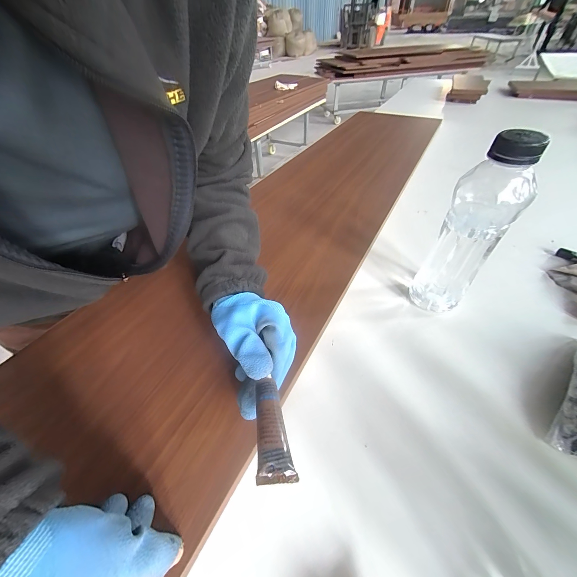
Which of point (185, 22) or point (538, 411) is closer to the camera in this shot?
point (185, 22)

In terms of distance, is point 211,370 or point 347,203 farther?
point 347,203

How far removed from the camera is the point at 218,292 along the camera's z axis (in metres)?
0.28

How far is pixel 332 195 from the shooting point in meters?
0.59

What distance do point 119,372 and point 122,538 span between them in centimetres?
18.3

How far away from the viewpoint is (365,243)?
461 mm

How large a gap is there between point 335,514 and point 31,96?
35.7cm

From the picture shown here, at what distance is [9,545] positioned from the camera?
0.13m

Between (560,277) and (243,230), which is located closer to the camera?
(243,230)

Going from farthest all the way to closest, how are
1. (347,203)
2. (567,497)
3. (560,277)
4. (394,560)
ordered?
(347,203) > (560,277) > (567,497) > (394,560)

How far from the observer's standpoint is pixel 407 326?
13.85 inches

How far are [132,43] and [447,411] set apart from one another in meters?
0.40

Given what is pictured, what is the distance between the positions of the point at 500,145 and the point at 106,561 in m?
0.43

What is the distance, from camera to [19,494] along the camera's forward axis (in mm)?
144

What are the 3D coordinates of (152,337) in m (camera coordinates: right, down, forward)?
(-0.181, 0.065, 0.335)

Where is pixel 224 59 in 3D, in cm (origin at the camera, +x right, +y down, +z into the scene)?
(-4.6, -16.2, 17.8)

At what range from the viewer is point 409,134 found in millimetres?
904

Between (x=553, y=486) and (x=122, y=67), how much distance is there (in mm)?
459

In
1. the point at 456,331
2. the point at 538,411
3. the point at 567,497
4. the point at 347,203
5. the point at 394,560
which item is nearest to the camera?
the point at 394,560

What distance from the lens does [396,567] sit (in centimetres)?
20.2

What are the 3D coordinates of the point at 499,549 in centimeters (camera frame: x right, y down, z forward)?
(17.3, 21.4, 20.6)

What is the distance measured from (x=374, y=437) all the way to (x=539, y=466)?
6.06 inches

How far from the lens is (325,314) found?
347 millimetres
